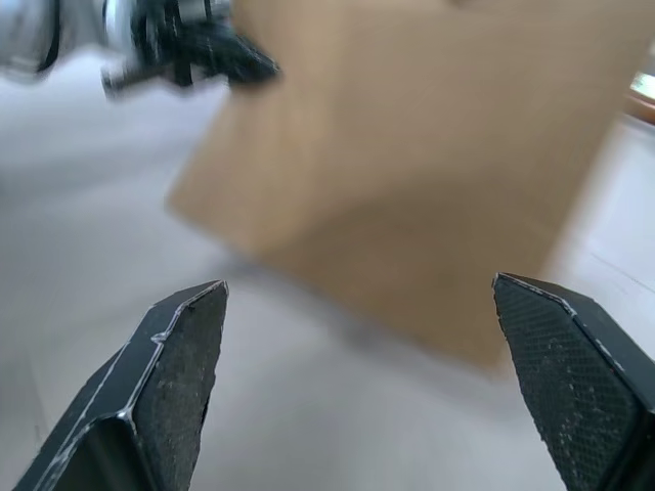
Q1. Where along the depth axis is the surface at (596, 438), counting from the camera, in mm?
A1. Around 64 mm

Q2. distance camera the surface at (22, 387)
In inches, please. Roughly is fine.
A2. Around 8 in

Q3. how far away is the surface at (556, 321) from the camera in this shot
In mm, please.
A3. Around 75 mm

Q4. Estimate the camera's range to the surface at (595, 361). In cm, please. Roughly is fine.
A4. Around 6 cm

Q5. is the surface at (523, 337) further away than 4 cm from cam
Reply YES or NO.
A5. YES

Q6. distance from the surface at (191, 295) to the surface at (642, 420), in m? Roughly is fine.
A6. Around 0.08 m

